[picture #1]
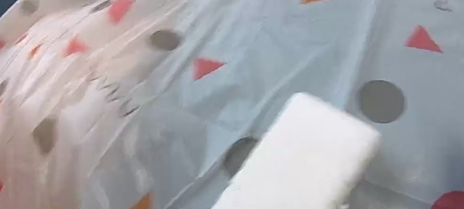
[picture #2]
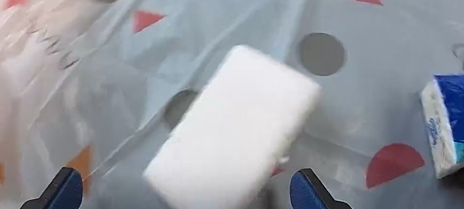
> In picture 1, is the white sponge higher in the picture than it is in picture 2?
no
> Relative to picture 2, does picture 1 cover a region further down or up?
up
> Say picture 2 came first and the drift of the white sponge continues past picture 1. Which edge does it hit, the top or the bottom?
the bottom
